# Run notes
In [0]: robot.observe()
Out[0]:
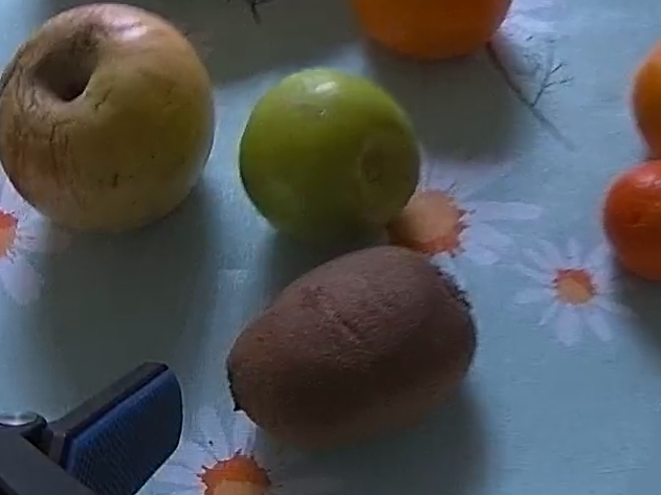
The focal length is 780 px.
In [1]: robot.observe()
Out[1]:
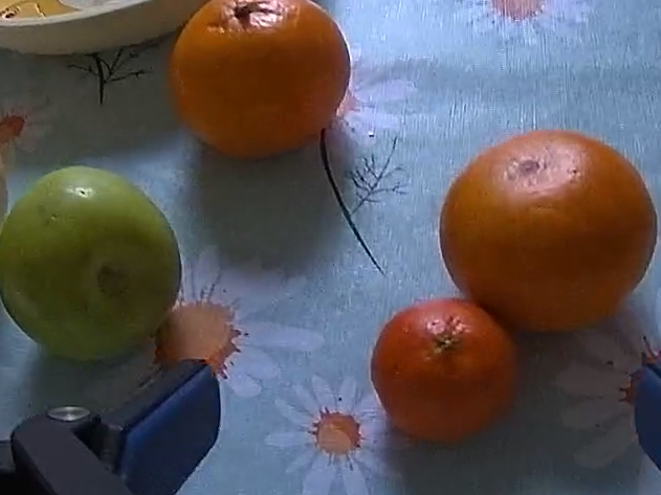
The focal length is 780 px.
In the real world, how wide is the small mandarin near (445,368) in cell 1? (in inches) around 1.4 in
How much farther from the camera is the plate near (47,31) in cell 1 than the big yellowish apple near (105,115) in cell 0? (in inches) 2.5 in
